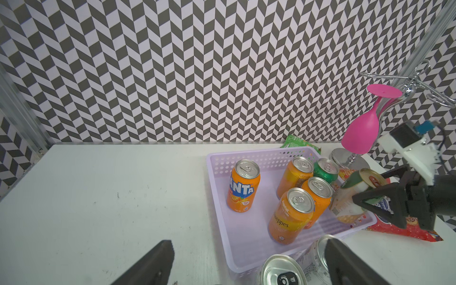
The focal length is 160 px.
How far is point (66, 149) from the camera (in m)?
0.438
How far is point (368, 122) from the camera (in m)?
0.447
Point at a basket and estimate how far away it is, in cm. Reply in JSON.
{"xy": [249, 244], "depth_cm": 34.5}
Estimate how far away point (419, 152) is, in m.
0.242
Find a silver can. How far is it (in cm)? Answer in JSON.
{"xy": [311, 261], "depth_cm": 22.6}
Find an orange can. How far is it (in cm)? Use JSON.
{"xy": [292, 216], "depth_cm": 29.9}
